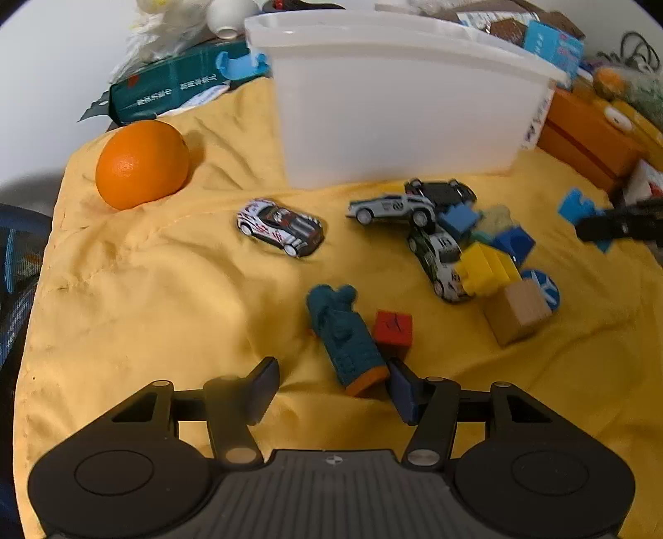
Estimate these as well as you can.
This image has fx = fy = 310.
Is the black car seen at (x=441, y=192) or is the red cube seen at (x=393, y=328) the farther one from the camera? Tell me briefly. Probably the black car.
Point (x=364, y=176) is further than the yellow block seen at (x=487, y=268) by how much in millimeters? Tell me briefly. It's 86 mm deeper.
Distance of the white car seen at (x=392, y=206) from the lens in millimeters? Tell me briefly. Estimated at 206 mm.
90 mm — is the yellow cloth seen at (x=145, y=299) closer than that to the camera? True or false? false
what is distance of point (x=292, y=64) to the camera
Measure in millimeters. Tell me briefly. 151 mm from the camera.
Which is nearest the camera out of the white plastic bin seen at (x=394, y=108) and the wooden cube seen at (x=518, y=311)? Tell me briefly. The wooden cube, by the look of it.
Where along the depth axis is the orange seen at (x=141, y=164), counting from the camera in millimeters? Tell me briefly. The depth is 205 mm.
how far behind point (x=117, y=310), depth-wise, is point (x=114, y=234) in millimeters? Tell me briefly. 38 mm more distance.
